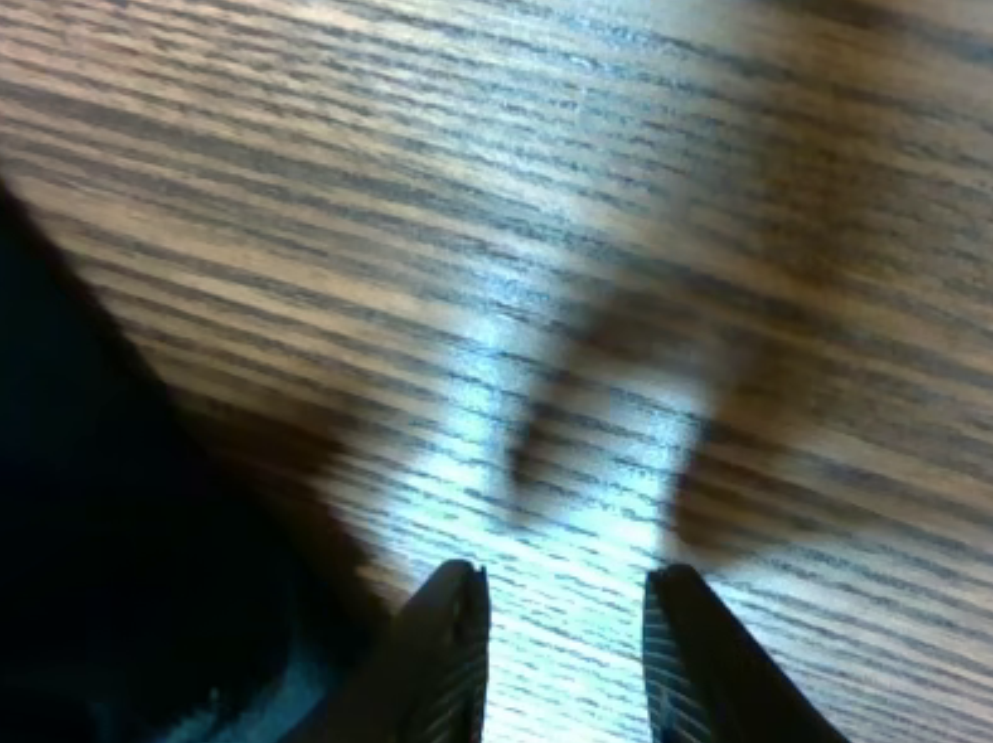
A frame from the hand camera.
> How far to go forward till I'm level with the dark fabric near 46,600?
Only counting the approach direction, the dark fabric near 46,600 is forward of the fingertip plane by 1.1 cm.
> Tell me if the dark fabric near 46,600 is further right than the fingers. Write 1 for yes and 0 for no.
0
